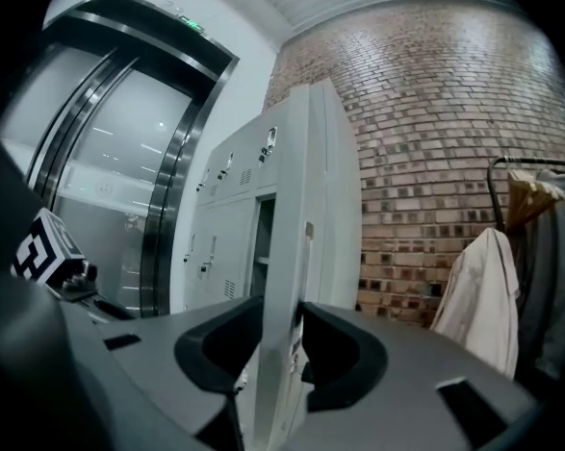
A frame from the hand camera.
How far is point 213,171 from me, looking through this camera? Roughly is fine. Roughly 32 in from the viewpoint.
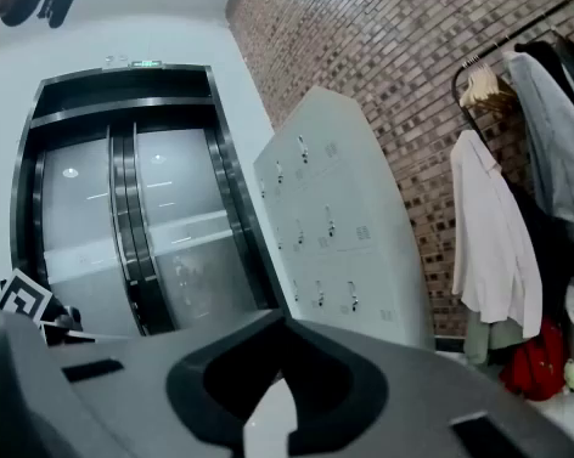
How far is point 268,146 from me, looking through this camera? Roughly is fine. Roughly 52 in from the viewpoint.
